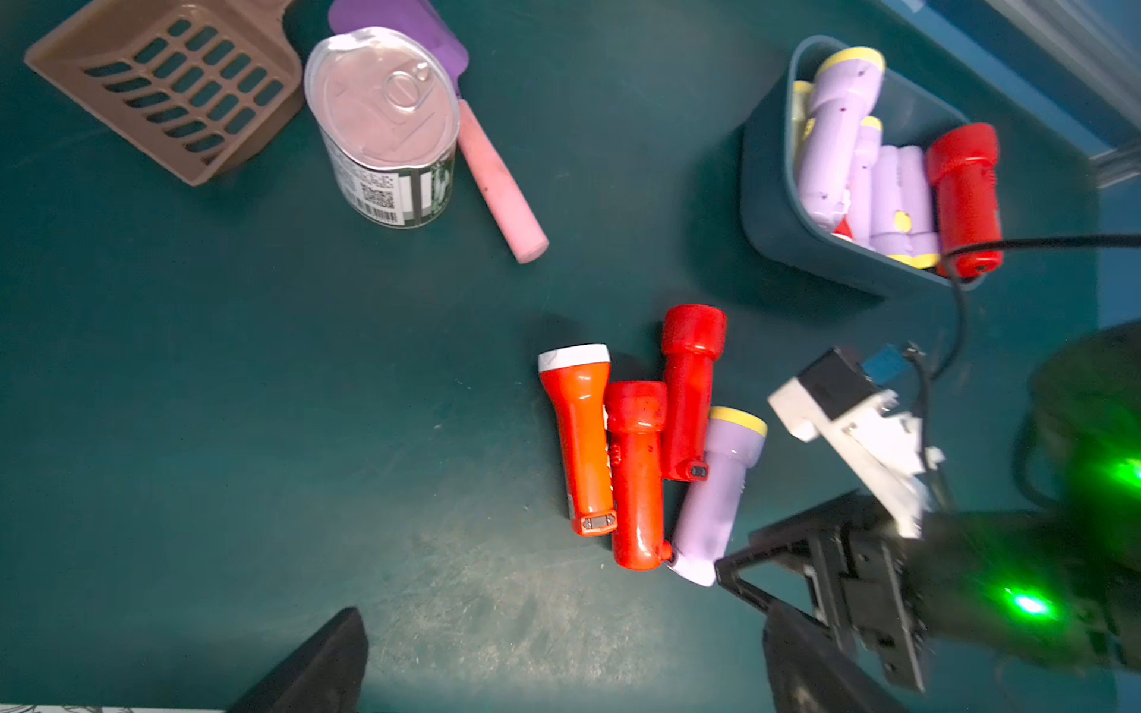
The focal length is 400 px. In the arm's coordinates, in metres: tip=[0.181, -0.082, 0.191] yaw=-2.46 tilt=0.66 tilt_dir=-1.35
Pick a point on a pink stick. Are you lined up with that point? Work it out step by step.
Pink stick: pixel (501, 185)
Where the gripper would land if it went straight down: (475, 490)
Gap right in the image ≈ 0.011 m
Gap up in the image ≈ 0.191 m
Image right, in the arm's axes = (cos(yaw), sin(yaw)) = (cos(-2.46), sin(-2.46)) = (-0.777, -0.630)
Image up, in the arm's axes = (-sin(yaw), cos(yaw)) = (0.630, -0.777)
Move = gap right · image right + gap up · image up = 0.011 · (-0.777, -0.630) + 0.191 · (0.630, -0.777) = (0.112, -0.155) m
New position = tip + move = (0.181, -0.082) + (0.112, -0.155) = (0.293, -0.237) m
Length of the move = √(0.112² + (-0.155)²) = 0.191 m
Lined up (within 0.02 m)? 0.191 ≥ 0.02, so no
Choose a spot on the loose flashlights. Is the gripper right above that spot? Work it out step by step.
Loose flashlights: pixel (639, 475)
Where the gripper would land if it went straight down: (475, 490)
Gap right in the image ≈ 0.104 m
Gap up in the image ≈ 0.008 m
Image right, in the arm's axes = (cos(yaw), sin(yaw)) = (cos(-2.46), sin(-2.46)) = (-0.777, -0.630)
Image up, in the arm's axes = (-sin(yaw), cos(yaw)) = (0.630, -0.777)
Move = gap right · image right + gap up · image up = 0.104 · (-0.777, -0.630) + 0.008 · (0.630, -0.777) = (-0.076, -0.072) m
New position = tip + move = (0.181, -0.082) + (-0.076, -0.072) = (0.105, -0.154) m
Length of the move = √((-0.076)² + (-0.072)²) = 0.105 m
Lined up (within 0.02 m)? 0.105 ≥ 0.02, so no
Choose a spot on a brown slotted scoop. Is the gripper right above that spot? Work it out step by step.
Brown slotted scoop: pixel (172, 85)
Where the gripper would land if it went straight down: (475, 490)
Gap right in the image ≈ -0.178 m
Gap up in the image ≈ 0.230 m
Image right, in the arm's axes = (cos(yaw), sin(yaw)) = (cos(-2.46), sin(-2.46)) = (-0.777, -0.630)
Image up, in the arm's axes = (-sin(yaw), cos(yaw)) = (0.630, -0.777)
Move = gap right · image right + gap up · image up = -0.178 · (-0.777, -0.630) + 0.230 · (0.630, -0.777) = (0.283, -0.067) m
New position = tip + move = (0.181, -0.082) + (0.283, -0.067) = (0.464, -0.149) m
Length of the move = √(0.283² + (-0.067)²) = 0.291 m
Lined up (within 0.02 m)? 0.291 ≥ 0.02, so no
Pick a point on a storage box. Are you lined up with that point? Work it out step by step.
Storage box: pixel (772, 204)
Where the gripper would land if it went straight down: (475, 490)
Gap right in the image ≈ 0.223 m
Gap up in the image ≈ 0.203 m
Image right, in the arm's axes = (cos(yaw), sin(yaw)) = (cos(-2.46), sin(-2.46)) = (-0.777, -0.630)
Image up, in the arm's axes = (-sin(yaw), cos(yaw)) = (0.630, -0.777)
Move = gap right · image right + gap up · image up = 0.223 · (-0.777, -0.630) + 0.203 · (0.630, -0.777) = (-0.045, -0.298) m
New position = tip + move = (0.181, -0.082) + (-0.045, -0.298) = (0.136, -0.380) m
Length of the move = √((-0.045)² + (-0.298)²) = 0.301 m
Lined up (within 0.02 m)? 0.301 ≥ 0.02, so no
